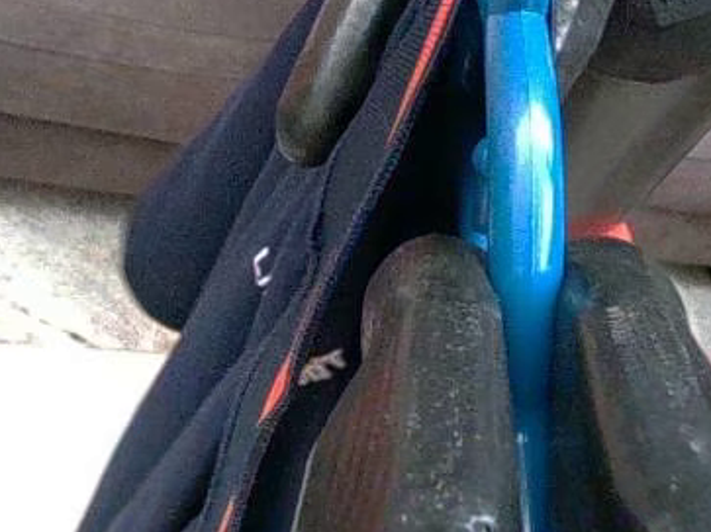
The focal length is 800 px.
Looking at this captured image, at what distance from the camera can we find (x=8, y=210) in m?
1.057

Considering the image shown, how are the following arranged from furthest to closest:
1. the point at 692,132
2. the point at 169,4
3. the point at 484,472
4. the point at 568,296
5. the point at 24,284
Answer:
the point at 24,284 → the point at 169,4 → the point at 692,132 → the point at 568,296 → the point at 484,472

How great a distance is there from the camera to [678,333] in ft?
0.232

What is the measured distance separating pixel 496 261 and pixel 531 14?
36 millimetres

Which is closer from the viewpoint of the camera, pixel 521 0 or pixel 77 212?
pixel 521 0

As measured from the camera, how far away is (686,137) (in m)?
0.553

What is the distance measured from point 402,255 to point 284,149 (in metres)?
0.096

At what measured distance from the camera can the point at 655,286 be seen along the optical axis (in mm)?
79

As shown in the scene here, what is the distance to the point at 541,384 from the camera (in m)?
0.081

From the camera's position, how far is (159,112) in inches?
34.27

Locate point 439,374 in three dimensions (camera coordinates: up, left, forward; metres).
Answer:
(-0.009, -0.007, 0.066)

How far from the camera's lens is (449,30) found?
0.423 ft

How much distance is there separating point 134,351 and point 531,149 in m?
0.928

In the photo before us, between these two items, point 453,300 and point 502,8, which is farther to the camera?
point 502,8

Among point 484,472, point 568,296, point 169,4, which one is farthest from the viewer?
point 169,4

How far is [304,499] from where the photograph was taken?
0.064 m

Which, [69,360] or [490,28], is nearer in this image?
[490,28]

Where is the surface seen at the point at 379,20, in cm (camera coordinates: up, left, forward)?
(5.7, -0.6, 18.1)

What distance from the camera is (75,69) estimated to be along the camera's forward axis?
81.6 centimetres

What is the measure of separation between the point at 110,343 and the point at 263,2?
435 millimetres

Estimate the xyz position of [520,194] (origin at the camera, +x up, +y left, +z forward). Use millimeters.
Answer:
(8, -18, 87)
